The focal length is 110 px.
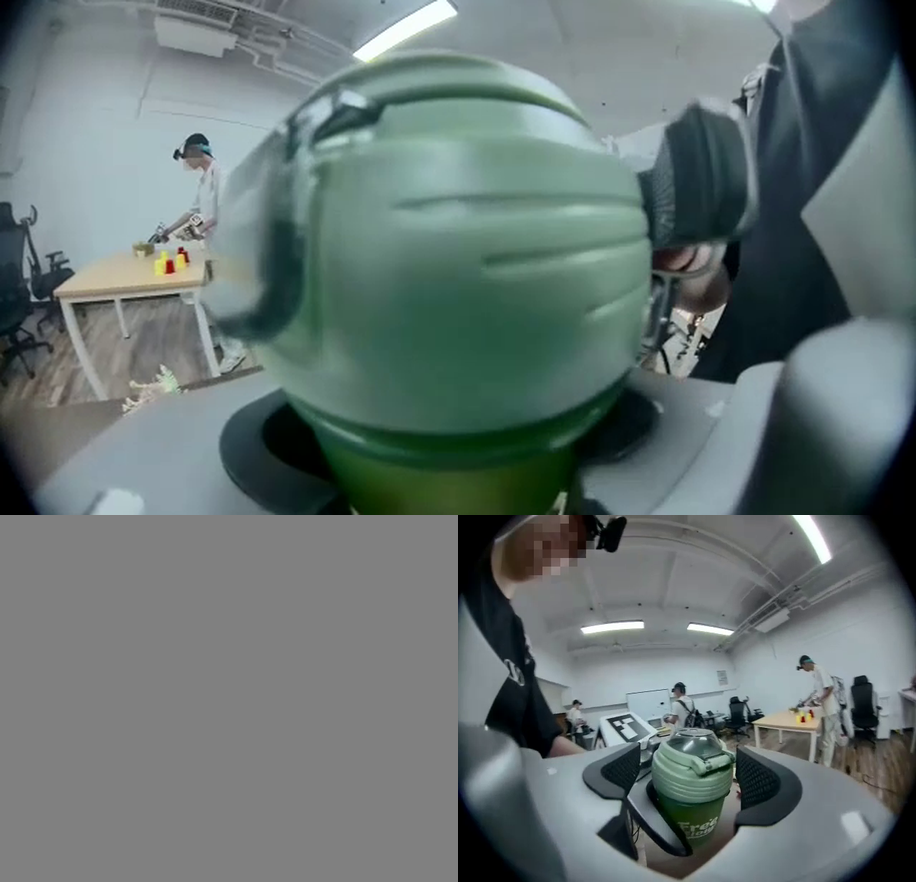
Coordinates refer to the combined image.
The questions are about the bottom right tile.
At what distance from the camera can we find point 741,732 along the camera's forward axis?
2.932m

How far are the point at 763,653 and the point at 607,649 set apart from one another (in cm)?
496.4

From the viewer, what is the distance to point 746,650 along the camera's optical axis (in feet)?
11.482

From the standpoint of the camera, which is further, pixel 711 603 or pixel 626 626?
pixel 711 603

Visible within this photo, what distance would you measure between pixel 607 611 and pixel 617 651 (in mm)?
1424

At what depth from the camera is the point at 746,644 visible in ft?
11.368

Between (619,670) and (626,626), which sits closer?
(626,626)

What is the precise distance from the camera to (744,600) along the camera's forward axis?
6.601ft

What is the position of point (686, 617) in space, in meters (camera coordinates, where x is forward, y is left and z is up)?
(2.539, -0.011, 2.038)

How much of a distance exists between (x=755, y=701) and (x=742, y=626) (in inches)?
100.98

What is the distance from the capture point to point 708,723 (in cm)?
337.5

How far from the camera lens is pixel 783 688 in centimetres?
244.5

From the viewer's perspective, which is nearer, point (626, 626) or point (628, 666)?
point (626, 626)

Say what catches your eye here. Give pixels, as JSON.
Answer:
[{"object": "travel cup", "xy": [691, 816]}]

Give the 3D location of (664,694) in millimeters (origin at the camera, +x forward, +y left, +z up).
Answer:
(3168, 670, -14)

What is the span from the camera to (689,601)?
204.5 centimetres

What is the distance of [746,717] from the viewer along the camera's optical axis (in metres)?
3.380

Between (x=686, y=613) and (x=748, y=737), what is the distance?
12.387ft
